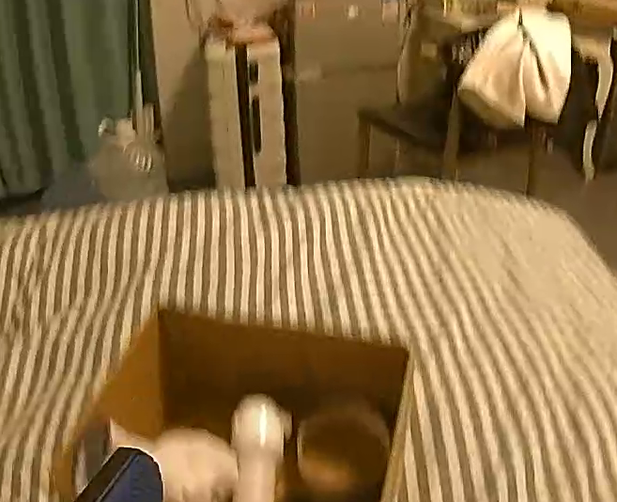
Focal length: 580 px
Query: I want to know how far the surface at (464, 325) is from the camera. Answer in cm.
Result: 58.4 centimeters.
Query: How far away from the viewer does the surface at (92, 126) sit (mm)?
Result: 2240 millimeters.
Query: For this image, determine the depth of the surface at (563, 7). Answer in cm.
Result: 201.4 centimeters.
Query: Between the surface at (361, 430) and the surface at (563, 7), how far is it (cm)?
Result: 215.2 centimeters.
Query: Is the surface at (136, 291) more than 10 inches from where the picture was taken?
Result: Yes.
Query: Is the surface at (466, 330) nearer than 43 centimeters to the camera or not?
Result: No.
